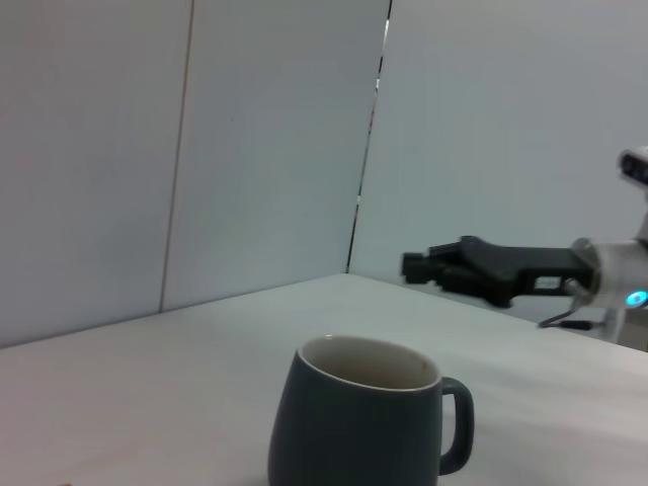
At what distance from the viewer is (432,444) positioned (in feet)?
1.034

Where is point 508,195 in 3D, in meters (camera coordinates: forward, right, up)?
(0.869, 0.269, 0.070)

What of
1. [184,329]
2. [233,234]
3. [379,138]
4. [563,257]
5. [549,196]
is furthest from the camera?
[379,138]

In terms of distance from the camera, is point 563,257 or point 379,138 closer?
point 563,257

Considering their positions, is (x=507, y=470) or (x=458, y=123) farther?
(x=458, y=123)

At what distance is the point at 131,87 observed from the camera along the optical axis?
21.81 inches

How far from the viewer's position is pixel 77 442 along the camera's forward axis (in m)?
0.376

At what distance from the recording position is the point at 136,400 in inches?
17.45

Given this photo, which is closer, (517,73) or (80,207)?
(80,207)

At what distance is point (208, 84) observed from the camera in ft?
2.080

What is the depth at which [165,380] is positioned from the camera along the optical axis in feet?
1.588

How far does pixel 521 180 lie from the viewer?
85.9 cm

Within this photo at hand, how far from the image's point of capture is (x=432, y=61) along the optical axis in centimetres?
90.5

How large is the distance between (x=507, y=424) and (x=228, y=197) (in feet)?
1.246

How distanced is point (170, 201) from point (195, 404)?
0.245 m

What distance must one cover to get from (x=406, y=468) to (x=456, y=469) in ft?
0.285

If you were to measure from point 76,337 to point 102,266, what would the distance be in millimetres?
68

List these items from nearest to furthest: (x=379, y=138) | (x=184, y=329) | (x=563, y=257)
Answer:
1. (x=563, y=257)
2. (x=184, y=329)
3. (x=379, y=138)

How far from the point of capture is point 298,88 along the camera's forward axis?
0.769 meters

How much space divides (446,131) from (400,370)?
2.006 feet

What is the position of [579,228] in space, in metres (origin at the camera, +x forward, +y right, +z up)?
(0.832, 0.351, 0.023)

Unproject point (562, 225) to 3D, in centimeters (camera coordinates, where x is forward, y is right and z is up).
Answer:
(84.1, 33.2, 2.8)

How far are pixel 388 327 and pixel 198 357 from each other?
0.844 ft
